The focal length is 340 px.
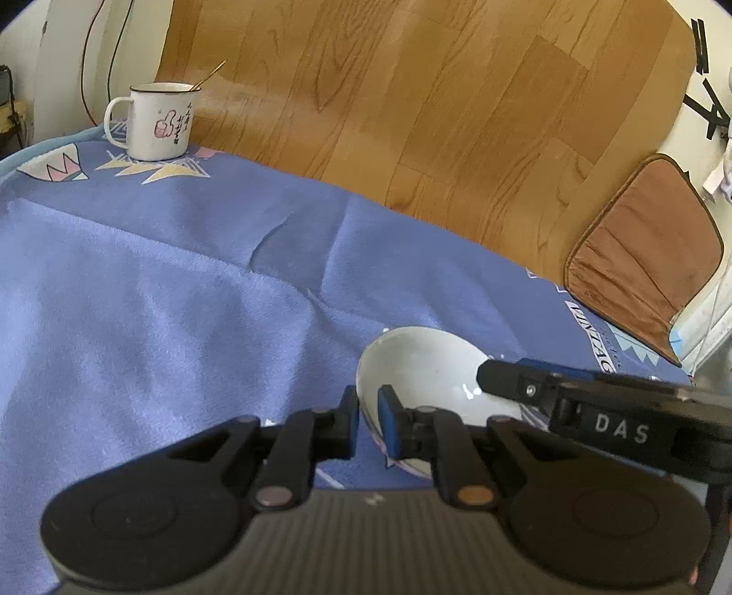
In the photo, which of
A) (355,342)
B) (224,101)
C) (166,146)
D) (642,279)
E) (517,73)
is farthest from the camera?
(642,279)

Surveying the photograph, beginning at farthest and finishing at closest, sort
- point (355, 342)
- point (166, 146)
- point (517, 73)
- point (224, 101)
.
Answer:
point (224, 101) > point (517, 73) > point (166, 146) > point (355, 342)

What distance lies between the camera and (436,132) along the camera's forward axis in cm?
41.6

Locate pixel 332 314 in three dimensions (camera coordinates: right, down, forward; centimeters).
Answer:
(-2.8, 0.1, 23.1)

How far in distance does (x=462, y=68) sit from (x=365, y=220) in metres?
0.255

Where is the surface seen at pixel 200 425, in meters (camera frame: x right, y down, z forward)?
(-0.081, 0.053, 0.137)

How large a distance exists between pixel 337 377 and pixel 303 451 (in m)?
0.119

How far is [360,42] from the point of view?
34.1 cm

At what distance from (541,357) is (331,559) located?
0.995 ft

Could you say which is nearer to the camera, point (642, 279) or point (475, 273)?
point (475, 273)

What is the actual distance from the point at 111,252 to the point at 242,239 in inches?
4.18

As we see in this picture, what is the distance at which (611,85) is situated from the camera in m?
0.317

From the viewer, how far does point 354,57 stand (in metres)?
0.356

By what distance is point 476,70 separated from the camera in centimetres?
35.1

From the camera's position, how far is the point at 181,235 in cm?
22.5

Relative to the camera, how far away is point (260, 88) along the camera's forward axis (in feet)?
1.259

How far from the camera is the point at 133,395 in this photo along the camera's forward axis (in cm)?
13.5

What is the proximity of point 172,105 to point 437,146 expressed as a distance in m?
0.348

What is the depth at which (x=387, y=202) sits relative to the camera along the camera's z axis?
1.442ft

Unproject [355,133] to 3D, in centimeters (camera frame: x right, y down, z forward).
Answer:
(-2.6, -24.8, 42.5)

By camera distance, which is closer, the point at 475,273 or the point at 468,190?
the point at 475,273

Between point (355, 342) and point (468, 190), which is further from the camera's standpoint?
point (468, 190)

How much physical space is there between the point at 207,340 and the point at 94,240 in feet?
0.451
